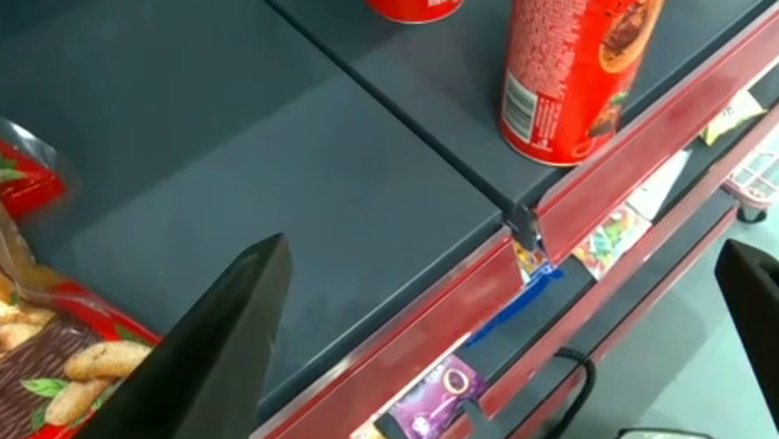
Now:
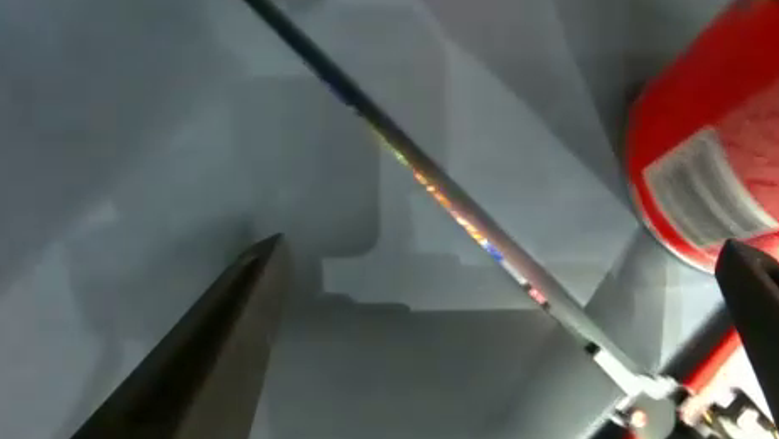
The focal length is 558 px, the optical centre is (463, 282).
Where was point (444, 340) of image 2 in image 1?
[410, 185]
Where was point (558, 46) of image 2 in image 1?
[474, 72]
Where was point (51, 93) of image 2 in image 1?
[236, 86]
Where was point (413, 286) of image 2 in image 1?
[397, 162]
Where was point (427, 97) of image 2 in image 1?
[410, 90]
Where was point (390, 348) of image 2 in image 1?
[383, 187]
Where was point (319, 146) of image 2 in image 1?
[356, 107]
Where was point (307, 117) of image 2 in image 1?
[352, 97]
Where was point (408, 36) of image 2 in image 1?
[403, 68]
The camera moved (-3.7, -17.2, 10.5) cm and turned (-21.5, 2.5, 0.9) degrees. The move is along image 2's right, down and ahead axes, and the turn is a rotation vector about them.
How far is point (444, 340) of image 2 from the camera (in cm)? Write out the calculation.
Match in image 1: (410, 185)
Lens distortion: small
Without the rotation = (410, 185) rotated by (21.5, -2.5, -0.9) degrees = (371, -58)
Disparity in y = -58 - 340 = -398 px
Pixels from centre = -58 - 282 = -340 px
Depth = (focal length · move down - pixels from centre · move ahead) / disparity = (558 · (-17.2) - (-340) · 10.5) / (-398) = (-9597.6 - (-3570)) / (-398) = -6027.6 / (-398) = 15.1 cm
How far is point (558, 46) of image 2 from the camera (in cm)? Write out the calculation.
Match in image 1: (474, 72)
Lens distortion: small
Without the rotation = (474, 72) rotated by (21.5, -2.5, -0.9) degrees = (443, -223)
Disparity in y = -223 - 46 = -269 px
Pixels from centre = -223 - 282 = -505 px
Depth = (focal length · move down - pixels from centre · move ahead) / disparity = (558 · (-17.2) - (-505) · 10.5) / (-269) = (-9597.6 - (-5302.5)) / (-269) = -4295.1 / (-269) = 16.0 cm
